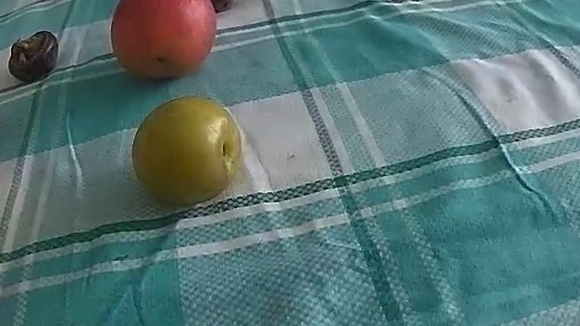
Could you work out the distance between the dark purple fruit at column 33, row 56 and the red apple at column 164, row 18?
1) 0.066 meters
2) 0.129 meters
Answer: 2
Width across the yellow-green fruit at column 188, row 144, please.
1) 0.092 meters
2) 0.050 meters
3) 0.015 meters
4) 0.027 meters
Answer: 2
